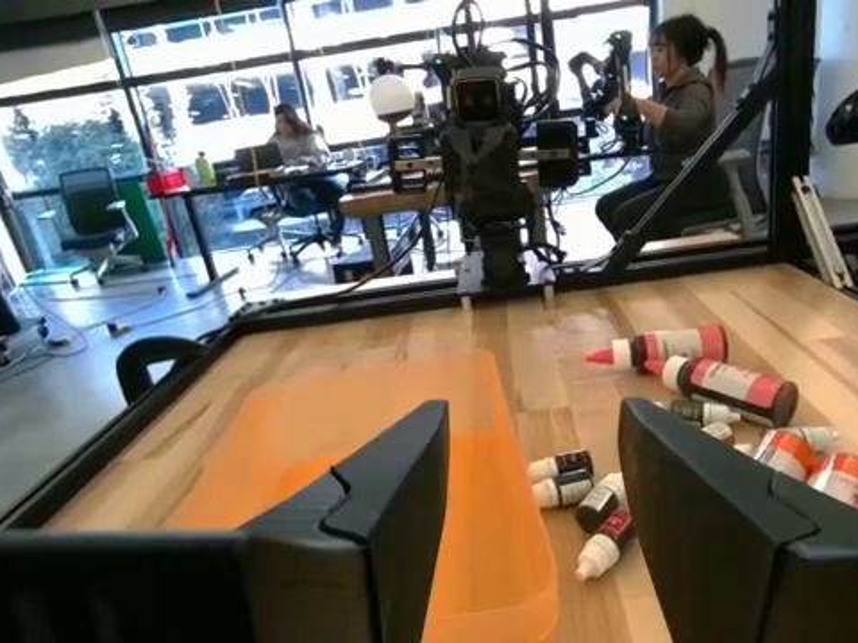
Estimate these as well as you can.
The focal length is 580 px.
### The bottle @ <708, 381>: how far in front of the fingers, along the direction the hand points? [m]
Roughly 0.297 meters.

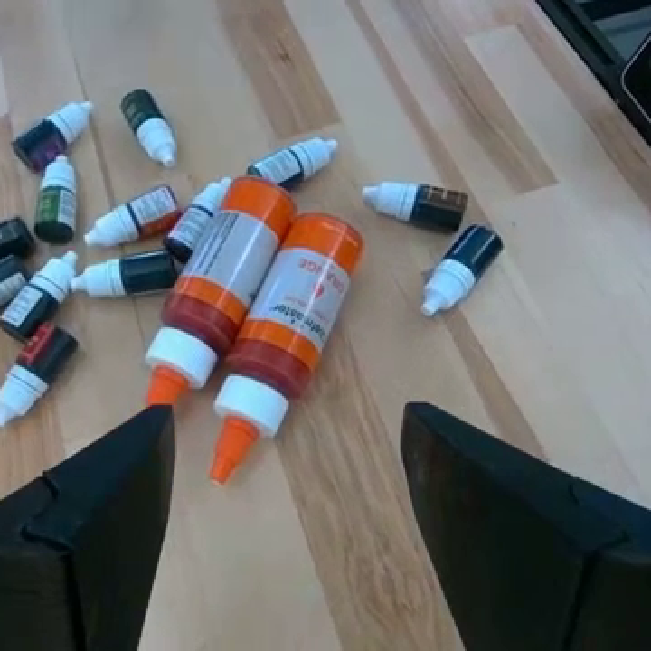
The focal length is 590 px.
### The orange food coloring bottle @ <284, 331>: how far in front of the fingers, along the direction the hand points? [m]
Roughly 0.122 meters.

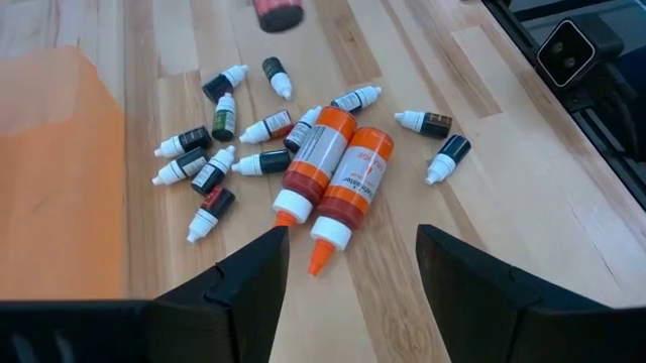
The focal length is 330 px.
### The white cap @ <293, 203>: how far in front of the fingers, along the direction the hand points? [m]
Roughly 0.122 meters.

